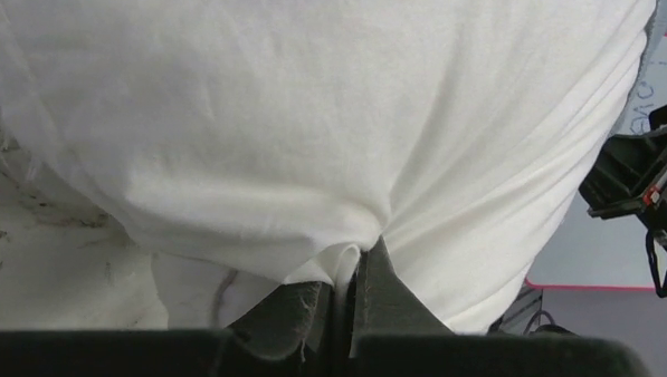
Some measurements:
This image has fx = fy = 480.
Judge whether the surface at (159, 97) lies more than 3 inches away from the camera. Yes or no? yes
Give the depth of the surface at (341, 269) relative to the camera. Use inches. Answer in a sentence. It's roughly 4.3 inches from the lens.
Report the depth value at the surface at (124, 315). Use inches. Answer in a sentence. The surface at (124, 315) sits about 10.9 inches away.
Report the depth value at the surface at (330, 255). Use inches. Answer in a sentence. I'd estimate 4.5 inches.
Tell me the distance from the viewpoint to the surface at (418, 259). Use inches. Answer in a sentence. It's 6.2 inches away.
